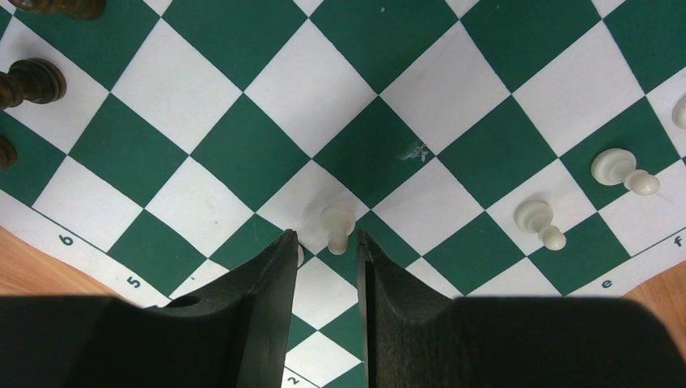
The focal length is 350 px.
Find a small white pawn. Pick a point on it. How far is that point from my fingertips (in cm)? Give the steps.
Where the fingertips would meet: pixel (325, 237), depth ~ 14.9 cm
Small white pawn: pixel (535, 212), depth ~ 15.2 cm
Ahead = object depth - fingertip depth = 15.2 - 14.9 = 0.3 cm
Right of the fingertips ~ 9.2 cm
Down from the fingertips ~ -1.1 cm
Total distance = sqrt(ahead**2 + right**2 + down**2) = sqrt(0.3**2 + 9.2**2 + (-1.1)**2) = 9.3 cm
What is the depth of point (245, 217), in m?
0.160
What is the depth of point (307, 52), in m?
0.127
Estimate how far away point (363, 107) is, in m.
0.136
